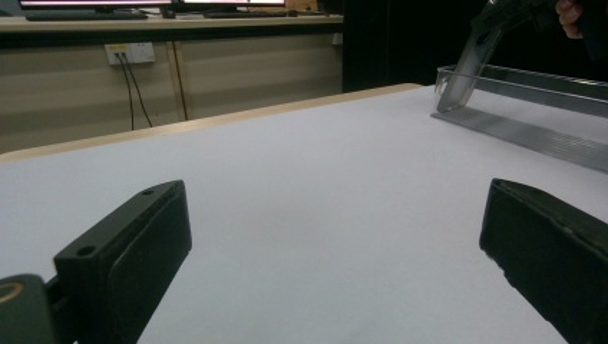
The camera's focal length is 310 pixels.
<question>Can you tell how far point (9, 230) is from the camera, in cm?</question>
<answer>Close to 24 cm.</answer>
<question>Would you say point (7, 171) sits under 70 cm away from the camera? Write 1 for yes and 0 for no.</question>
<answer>1</answer>
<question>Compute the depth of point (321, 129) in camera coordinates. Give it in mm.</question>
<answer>The camera is 435 mm from point (321, 129).</answer>
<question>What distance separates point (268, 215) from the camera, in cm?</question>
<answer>I'd say 27 cm.</answer>
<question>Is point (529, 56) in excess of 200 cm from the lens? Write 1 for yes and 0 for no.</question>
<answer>0</answer>
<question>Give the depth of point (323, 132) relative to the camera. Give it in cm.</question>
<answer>Looks like 43 cm.</answer>
